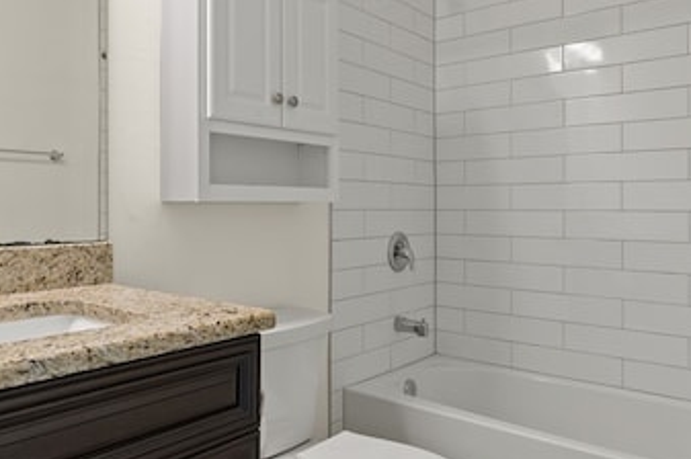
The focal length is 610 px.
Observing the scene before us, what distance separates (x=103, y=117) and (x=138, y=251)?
343 millimetres

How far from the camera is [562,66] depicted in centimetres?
248

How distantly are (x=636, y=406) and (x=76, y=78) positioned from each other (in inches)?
84.8

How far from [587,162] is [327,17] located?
3.98 ft

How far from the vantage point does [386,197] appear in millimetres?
2479

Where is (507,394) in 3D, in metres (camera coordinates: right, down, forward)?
(0.63, 0.65, 2.59)

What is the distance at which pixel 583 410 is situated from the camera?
2.45m

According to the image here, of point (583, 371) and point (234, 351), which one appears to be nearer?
point (234, 351)

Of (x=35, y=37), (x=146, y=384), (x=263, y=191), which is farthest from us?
(x=263, y=191)

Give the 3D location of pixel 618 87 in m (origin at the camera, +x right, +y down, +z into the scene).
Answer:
(0.98, -0.53, 2.38)

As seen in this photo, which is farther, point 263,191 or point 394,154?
point 394,154

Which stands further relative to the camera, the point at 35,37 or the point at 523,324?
the point at 523,324

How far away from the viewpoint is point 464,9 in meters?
2.69

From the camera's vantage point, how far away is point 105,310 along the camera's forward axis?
3.55 feet

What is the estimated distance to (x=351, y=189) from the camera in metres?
2.28

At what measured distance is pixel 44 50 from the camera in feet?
4.22

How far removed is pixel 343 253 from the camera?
2.25 metres

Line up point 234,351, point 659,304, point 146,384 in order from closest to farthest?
point 146,384, point 234,351, point 659,304

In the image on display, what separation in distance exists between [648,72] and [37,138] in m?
2.07

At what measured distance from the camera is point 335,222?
220cm

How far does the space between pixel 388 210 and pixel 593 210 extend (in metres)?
0.76

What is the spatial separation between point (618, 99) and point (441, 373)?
1246mm

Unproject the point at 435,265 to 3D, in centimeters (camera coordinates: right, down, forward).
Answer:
(38, 15, 282)
